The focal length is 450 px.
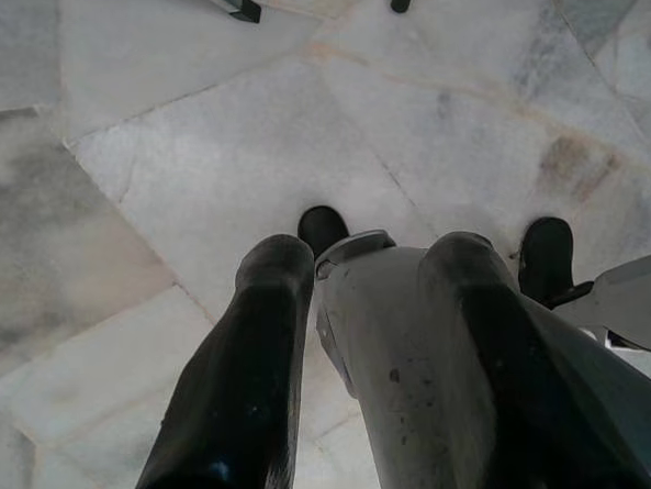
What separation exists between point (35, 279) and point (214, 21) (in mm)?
406

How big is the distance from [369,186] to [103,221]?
0.347 m

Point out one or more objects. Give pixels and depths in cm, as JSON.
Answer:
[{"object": "floor", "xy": [179, 177], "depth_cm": 57.8}]

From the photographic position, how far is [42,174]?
0.574 metres

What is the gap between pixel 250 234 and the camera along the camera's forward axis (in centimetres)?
58.9

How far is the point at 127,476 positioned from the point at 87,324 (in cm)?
22.3

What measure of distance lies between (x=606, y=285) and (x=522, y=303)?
0.417 meters

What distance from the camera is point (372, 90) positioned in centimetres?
57.6

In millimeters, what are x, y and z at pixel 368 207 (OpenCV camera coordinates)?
(56, -49, 587)

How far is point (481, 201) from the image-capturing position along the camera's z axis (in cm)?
60.7

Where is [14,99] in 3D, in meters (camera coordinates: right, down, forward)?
(-0.387, -0.181, 0.561)

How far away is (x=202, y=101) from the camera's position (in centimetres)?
56.6

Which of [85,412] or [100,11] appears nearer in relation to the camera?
[100,11]

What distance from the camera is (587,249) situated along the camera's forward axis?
2.047ft

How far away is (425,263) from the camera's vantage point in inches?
4.09

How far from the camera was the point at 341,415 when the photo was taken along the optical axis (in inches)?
24.52
